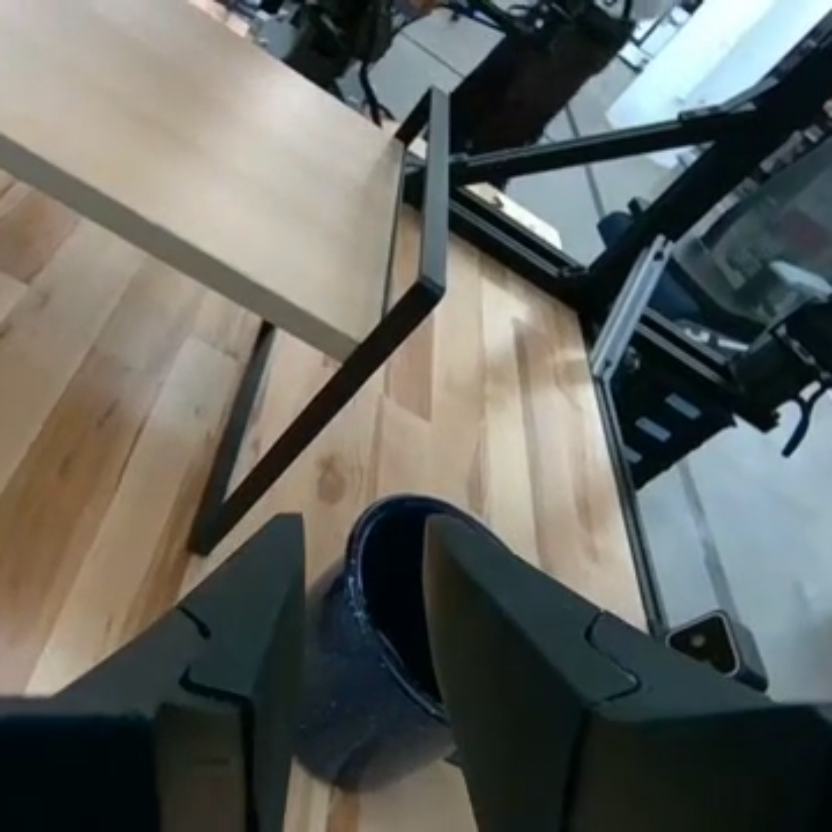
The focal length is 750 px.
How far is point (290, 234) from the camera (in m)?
0.281
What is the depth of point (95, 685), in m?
0.061
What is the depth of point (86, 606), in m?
0.307
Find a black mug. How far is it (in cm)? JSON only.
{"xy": [387, 671], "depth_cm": 25.6}
